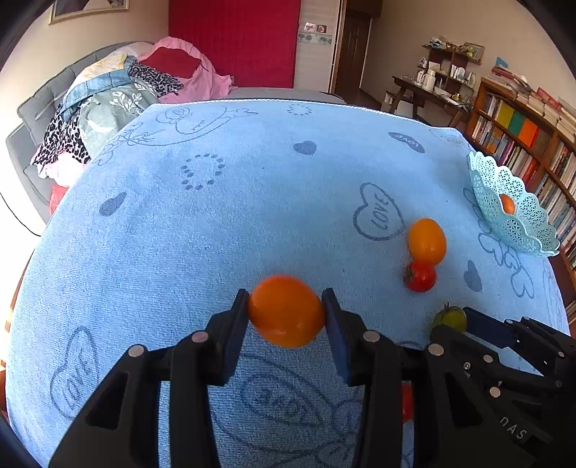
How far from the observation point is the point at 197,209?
0.607ft

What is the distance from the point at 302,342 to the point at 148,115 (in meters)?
0.466

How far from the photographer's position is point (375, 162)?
26.6 cm

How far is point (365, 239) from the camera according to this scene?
0.184m

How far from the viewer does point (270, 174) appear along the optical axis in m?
0.223

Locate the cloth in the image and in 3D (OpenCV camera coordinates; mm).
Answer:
(215,234), at (-55, -3, 170)

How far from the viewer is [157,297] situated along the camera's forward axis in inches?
5.16

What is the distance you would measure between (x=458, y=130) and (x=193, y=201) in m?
2.142

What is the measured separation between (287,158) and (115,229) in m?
0.199

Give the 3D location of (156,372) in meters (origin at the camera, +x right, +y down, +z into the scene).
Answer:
(-0.048, 0.050, 0.061)

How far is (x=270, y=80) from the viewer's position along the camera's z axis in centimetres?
235.9

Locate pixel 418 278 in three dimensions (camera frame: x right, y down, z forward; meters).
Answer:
(0.100, 0.030, 0.144)

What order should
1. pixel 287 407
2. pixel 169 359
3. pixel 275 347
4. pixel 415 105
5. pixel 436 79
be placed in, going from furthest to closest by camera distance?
pixel 415 105 → pixel 436 79 → pixel 275 347 → pixel 287 407 → pixel 169 359

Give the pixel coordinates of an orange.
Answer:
(286,310)

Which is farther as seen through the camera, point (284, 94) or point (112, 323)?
point (284, 94)

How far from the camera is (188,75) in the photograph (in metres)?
1.127

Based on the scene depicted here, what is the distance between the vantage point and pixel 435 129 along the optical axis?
42.9 centimetres

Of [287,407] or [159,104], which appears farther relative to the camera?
[159,104]

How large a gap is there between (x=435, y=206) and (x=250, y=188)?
0.217 meters
